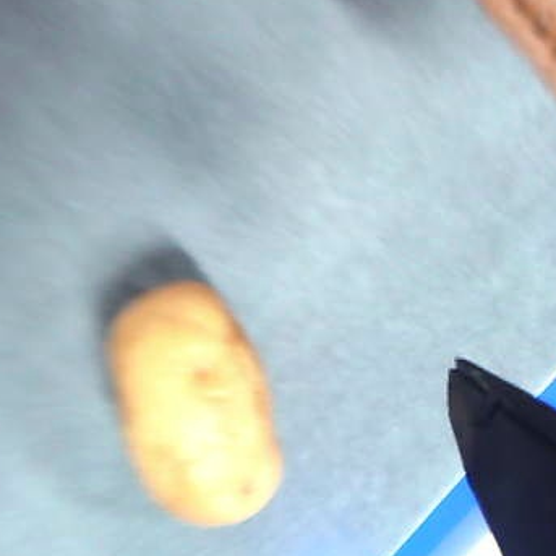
Want the tan potato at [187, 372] closer to the image centre? Push it from which side, left or right?
Answer: Left.
Sliding the camera sideways to get the tan potato out of the shot quickest, which way should it move, right or left?
Answer: Right.
